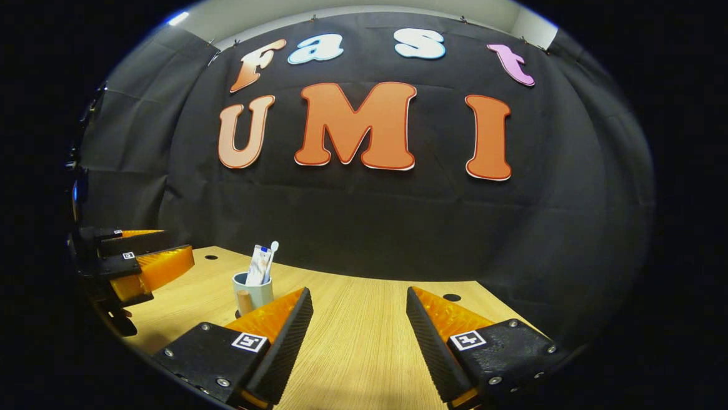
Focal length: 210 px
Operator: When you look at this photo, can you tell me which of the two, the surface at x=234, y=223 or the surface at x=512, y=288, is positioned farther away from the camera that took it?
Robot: the surface at x=234, y=223
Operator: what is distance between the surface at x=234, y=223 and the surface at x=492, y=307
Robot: about 93.6 centimetres
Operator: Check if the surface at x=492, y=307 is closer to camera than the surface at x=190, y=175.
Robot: yes
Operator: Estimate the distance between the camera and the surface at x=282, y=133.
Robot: about 57.8 centimetres
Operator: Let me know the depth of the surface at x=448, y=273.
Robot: about 58.2 centimetres
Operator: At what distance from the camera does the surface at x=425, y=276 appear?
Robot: about 59.7 centimetres
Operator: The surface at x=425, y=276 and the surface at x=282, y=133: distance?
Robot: about 70.4 centimetres
